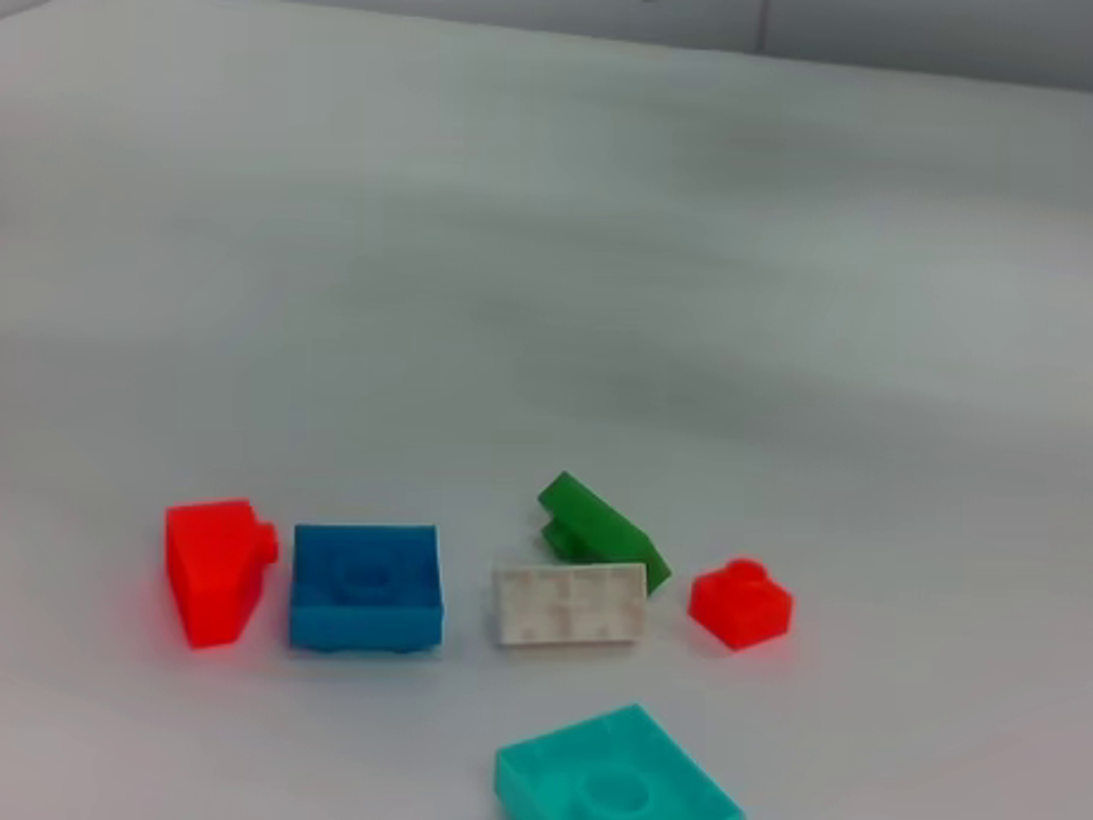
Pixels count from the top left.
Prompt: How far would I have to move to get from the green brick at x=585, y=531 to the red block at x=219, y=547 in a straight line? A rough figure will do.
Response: 82 mm

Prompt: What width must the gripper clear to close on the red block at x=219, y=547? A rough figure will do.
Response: 20 mm

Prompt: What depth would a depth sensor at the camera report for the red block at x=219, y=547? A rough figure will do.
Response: 309 mm

